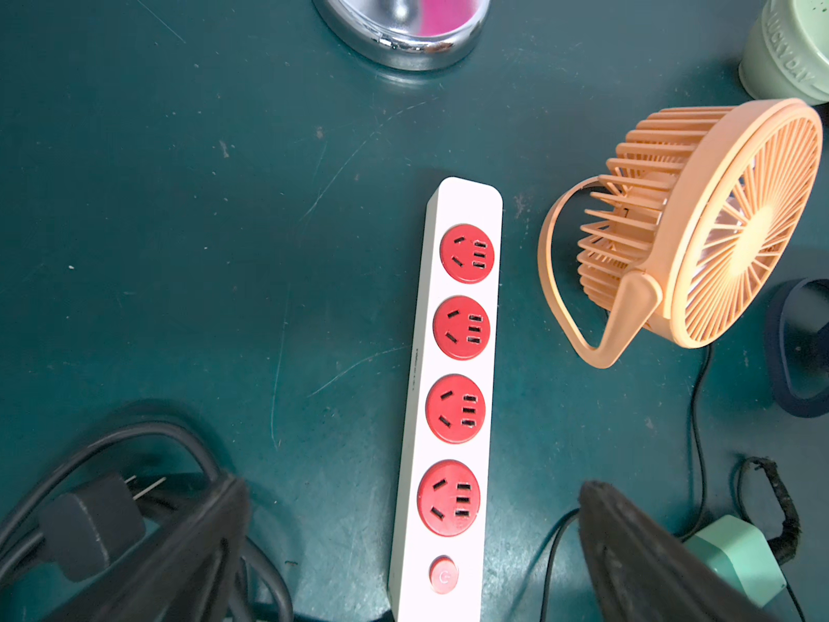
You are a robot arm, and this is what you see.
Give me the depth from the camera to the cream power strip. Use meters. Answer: around 0.200m
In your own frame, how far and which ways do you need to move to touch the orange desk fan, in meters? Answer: 0.134m right, 0.044m up, 0.097m forward
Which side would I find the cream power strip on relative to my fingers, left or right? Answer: right
